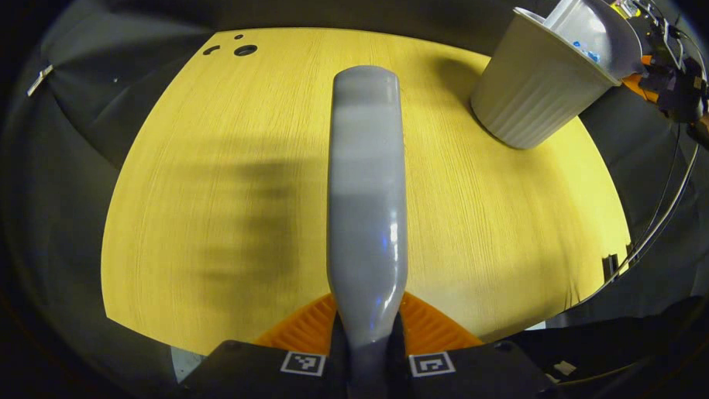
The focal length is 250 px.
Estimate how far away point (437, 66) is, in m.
0.512
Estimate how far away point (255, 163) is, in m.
0.319
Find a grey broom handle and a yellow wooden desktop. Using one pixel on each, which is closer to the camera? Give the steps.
Grey broom handle: at (367, 206), depth ~ 9.7 cm
Yellow wooden desktop: at (223, 206), depth ~ 28.1 cm
Comparison: 9.7 < 28.1
Closer to the camera: grey broom handle
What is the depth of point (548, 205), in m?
0.362
